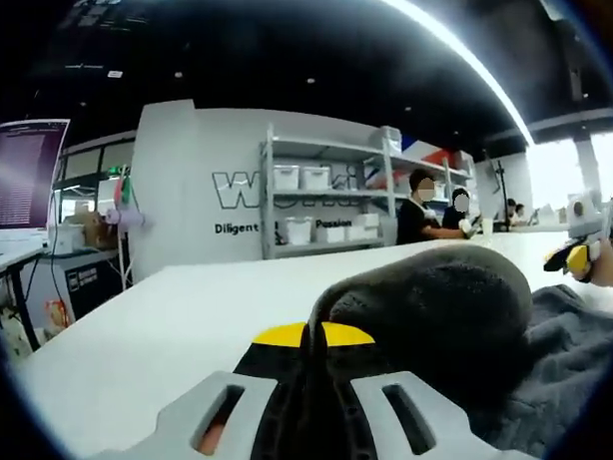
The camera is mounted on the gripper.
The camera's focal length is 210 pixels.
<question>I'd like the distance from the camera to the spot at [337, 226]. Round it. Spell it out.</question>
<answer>Ten feet.</answer>
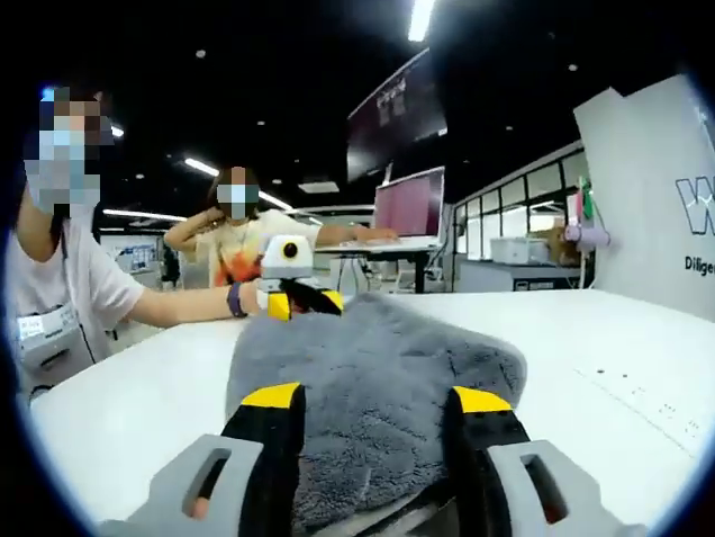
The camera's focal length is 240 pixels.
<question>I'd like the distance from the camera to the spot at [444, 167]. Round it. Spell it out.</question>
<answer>Two feet.</answer>
